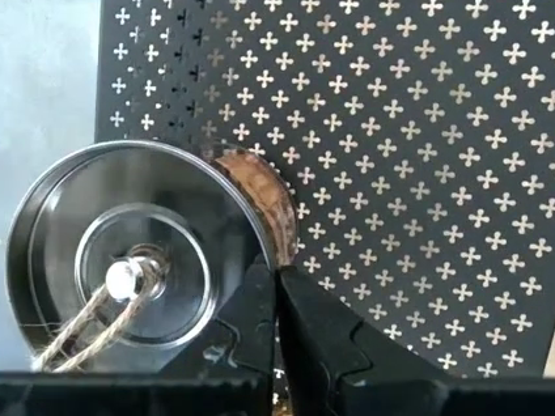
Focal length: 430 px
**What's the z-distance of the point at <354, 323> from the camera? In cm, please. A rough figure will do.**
Estimated at 7 cm.

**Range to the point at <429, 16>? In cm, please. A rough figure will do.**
Approximately 16 cm.

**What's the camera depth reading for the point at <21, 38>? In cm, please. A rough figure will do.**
118 cm.

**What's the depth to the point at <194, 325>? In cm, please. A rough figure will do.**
13 cm from the camera.

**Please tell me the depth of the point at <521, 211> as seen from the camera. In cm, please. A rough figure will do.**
Around 17 cm.

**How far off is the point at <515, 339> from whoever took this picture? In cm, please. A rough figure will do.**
Approximately 17 cm.

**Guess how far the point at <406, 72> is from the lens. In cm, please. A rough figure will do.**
Roughly 17 cm from the viewpoint.

